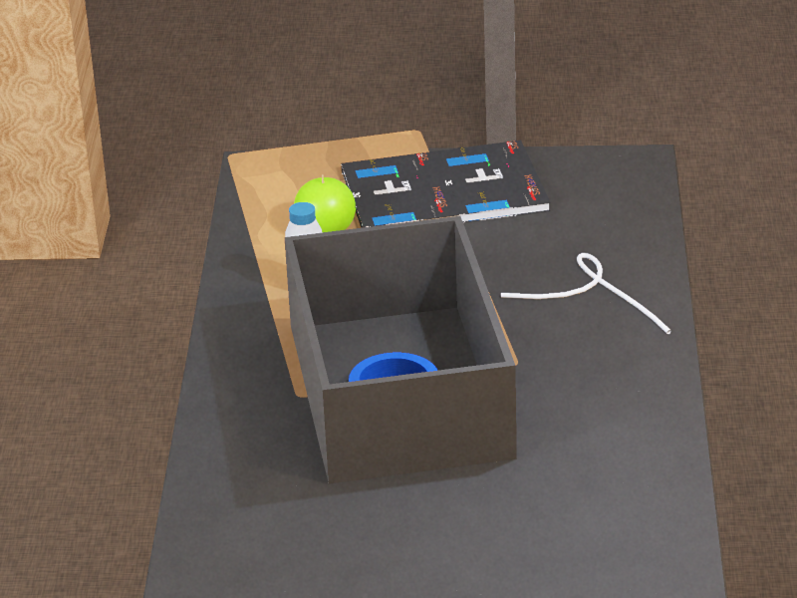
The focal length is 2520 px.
### At what distance from the camera does the book @ [446, 185] appear?
Options: 3.1 metres | 4.4 metres | 8.9 metres | 6.3 metres
3.1 metres

### I want to know how far point [330, 132] is from the book @ [446, 185].
Options: 6.7 metres | 3.4 metres | 1.7 metres
1.7 metres

### How much distance separates the camera from point [441, 348]?
Options: 2.8 metres | 5.4 metres | 10.4 metres | 19.9 metres
2.8 metres

### Could you check if point [731, 174] is closer to the camera than 11 metres?
Options: No | Yes
Yes

